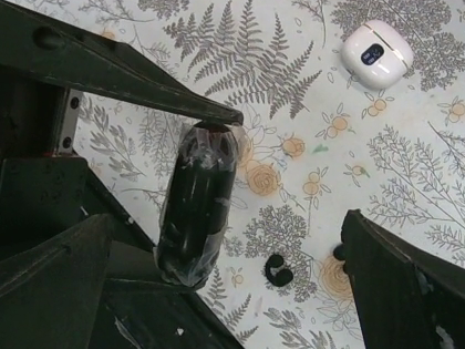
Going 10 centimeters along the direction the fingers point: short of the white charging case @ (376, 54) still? Yes.
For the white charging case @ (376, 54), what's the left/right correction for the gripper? 11.7 centimeters to the right.
